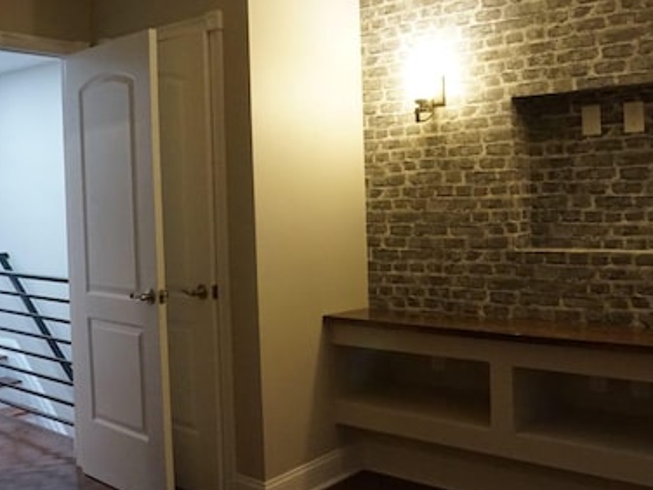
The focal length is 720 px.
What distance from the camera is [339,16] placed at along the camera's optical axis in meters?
3.84

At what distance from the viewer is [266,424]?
3.51m

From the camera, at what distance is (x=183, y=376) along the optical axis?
3.82 m

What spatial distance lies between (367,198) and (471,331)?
112cm

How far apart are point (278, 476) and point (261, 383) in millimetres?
472

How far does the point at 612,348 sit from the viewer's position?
2.83m

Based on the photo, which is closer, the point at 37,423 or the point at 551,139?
the point at 551,139

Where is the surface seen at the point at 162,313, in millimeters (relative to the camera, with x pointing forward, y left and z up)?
(3350, 736, -306)

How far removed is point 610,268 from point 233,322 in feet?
5.93

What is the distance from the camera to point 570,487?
3229 millimetres

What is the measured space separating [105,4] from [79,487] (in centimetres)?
260

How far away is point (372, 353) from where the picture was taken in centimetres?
416

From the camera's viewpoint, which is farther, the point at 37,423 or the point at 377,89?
the point at 37,423

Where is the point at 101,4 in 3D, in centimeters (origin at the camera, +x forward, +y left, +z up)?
(406, 125, 135)

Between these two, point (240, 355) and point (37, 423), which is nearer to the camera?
point (240, 355)

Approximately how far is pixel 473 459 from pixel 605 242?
124 centimetres

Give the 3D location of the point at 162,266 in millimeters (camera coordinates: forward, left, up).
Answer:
(3355, 740, -95)

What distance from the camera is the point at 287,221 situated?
141 inches

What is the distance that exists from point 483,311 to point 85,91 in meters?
2.35

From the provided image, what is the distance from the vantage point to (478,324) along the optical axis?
3.41m

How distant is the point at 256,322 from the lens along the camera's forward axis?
3.47m
